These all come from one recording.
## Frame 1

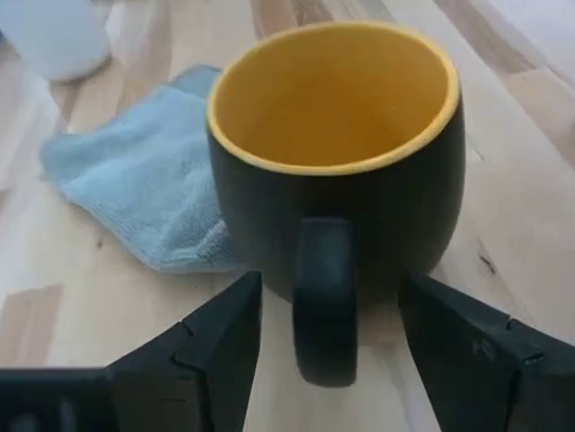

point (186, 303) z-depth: 22 cm.
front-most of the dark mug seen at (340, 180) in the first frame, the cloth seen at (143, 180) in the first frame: The dark mug.
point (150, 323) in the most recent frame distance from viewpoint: 21 cm.
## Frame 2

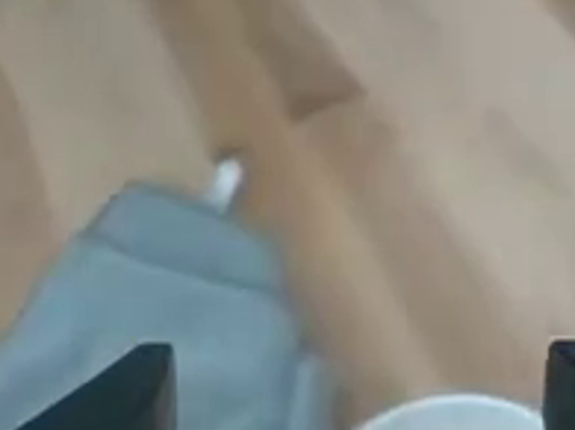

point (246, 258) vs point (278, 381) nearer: Point (278, 381).
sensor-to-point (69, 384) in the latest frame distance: 42 cm.
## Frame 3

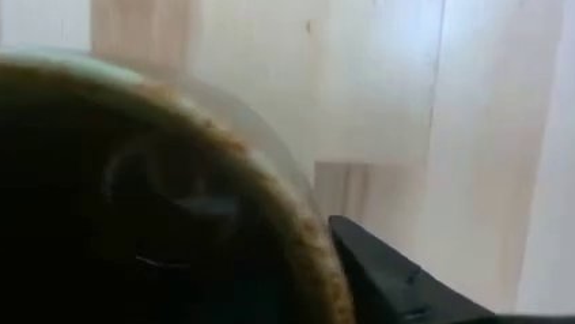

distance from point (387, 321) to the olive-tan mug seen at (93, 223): 13 cm.
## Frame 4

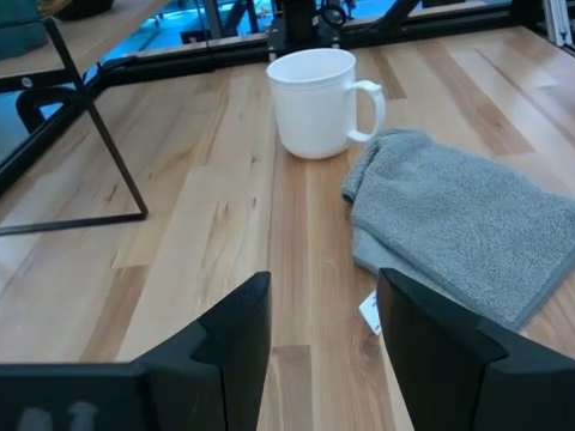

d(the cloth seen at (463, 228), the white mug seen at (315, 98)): 17 cm.
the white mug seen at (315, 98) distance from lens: 36 cm.
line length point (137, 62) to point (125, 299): 56 cm.
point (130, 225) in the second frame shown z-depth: 46 cm.
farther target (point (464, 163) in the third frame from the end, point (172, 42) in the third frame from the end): Point (172, 42) in the third frame from the end.
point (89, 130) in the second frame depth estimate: 52 cm.
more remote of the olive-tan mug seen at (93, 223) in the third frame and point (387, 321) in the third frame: The olive-tan mug seen at (93, 223) in the third frame.
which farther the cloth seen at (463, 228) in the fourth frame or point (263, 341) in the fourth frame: The cloth seen at (463, 228) in the fourth frame.
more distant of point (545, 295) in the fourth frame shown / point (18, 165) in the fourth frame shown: Point (18, 165) in the fourth frame shown.
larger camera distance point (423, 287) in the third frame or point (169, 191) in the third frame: Point (169, 191) in the third frame.
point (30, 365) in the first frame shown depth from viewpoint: 21 cm.
